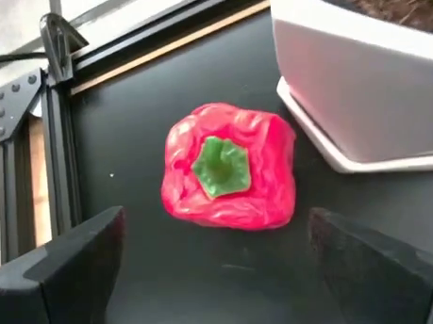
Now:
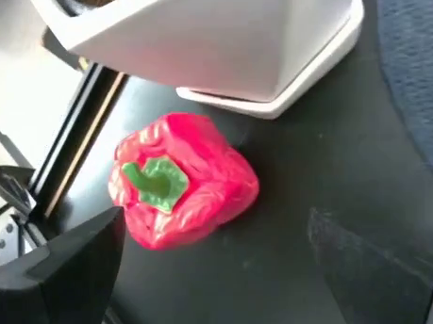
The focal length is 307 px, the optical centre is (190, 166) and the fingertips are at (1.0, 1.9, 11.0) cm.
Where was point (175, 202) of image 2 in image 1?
[223, 194]
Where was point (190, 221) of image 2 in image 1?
[223, 218]
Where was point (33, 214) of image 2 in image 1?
[62, 83]
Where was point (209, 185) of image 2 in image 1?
[263, 202]
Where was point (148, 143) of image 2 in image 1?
[238, 127]
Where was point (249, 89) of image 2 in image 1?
[347, 140]
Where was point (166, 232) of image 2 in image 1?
[196, 211]
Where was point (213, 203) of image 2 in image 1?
[255, 219]
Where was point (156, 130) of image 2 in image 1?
[255, 121]
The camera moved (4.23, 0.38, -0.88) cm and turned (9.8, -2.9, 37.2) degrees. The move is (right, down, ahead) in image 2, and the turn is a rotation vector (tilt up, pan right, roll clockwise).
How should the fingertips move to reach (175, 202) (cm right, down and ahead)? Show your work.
Match in image 1: (223, 194)
Lens distortion: small
Without the rotation = (223, 194) rotated by (-9.8, 2.9, -37.2) degrees = (266, 213)
Parallax in x = 266 - 175 = 91 px
Pixels from centre = 266 - 190 = 76 px
Depth = (focal length * move right - pixels from centre * move ahead) / parallax = (307 * 4.23 - 76 * (-0.88)) / 91 = (1298.61 - (-66.88)) / 91 = 1365.49 / 91 = 15.0 cm
Right of the camera = (x - centre x) * depth / focal length = (175 - 190) * 15.0 / 307 = -0.7 cm
Down from the camera = (y - centre y) * depth / focal length = (202 - 166) * 15.0 / 307 = 1.8 cm
From the fingertips = (right, down, depth) - fingertips = (-0.7, 1.8, 15.0) - (1.0, 1.9, 11.0) = (-1.7, -0.1, 4.0) cm
If I closed now, would that point be between the fingertips? no
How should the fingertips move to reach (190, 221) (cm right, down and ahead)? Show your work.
Match in image 1: (223, 218)
Lens distortion: small
Without the rotation = (223, 218) rotated by (-9.8, 2.9, -37.2) degrees = (282, 233)
Parallax in x = 282 - 190 = 92 px
Pixels from centre = 282 - 190 = 92 px
Depth = (focal length * move right - pixels from centre * move ahead) / parallax = (307 * 4.23 - 92 * (-0.88)) / 92 = (1298.61 - (-80.96)) / 92 = 1379.57 / 92 = 15.0 cm
Right of the camera = (x - centre x) * depth / focal length = (190 - 190) * 15.0 / 307 = 0.0 cm
Down from the camera = (y - centre y) * depth / focal length = (221 - 166) * 15.0 / 307 = 2.7 cm
From the fingertips = (right, down, depth) - fingertips = (0.0, 2.7, 15.0) - (1.0, 1.9, 11.0) = (-1.0, 0.8, 4.0) cm
If I closed now, would that point be between the fingertips? no
